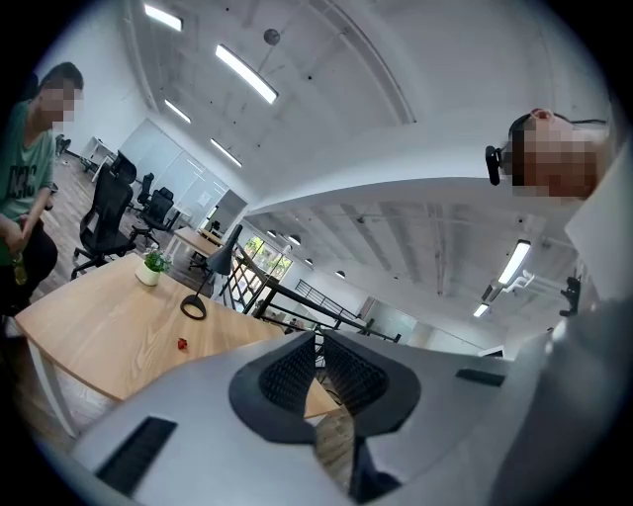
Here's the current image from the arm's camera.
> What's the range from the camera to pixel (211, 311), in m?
0.735 m
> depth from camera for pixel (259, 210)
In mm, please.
4227 mm
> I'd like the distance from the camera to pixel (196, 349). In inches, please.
16.6 in
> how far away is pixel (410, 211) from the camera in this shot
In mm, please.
2702 mm
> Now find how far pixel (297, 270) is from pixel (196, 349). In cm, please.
694.1 cm
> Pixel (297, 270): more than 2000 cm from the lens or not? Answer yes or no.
No
